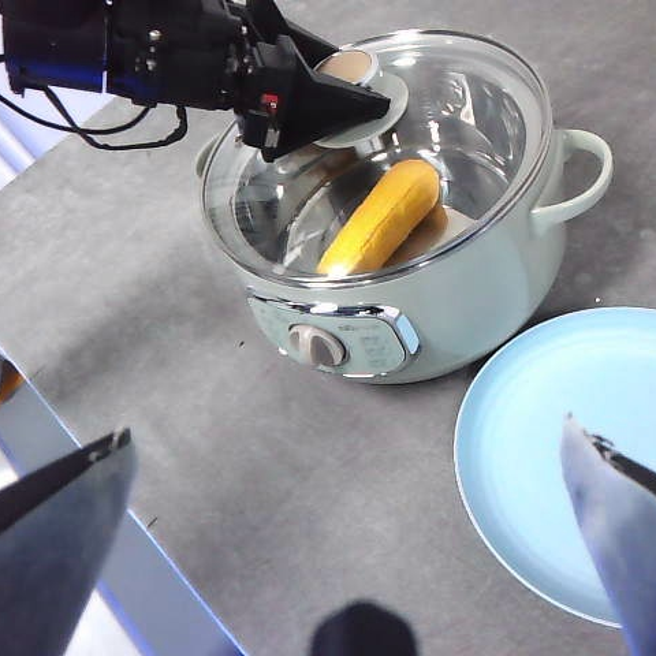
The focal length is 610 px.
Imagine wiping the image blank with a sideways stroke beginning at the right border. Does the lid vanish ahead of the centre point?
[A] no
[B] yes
B
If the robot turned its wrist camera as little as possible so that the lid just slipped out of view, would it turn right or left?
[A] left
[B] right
A
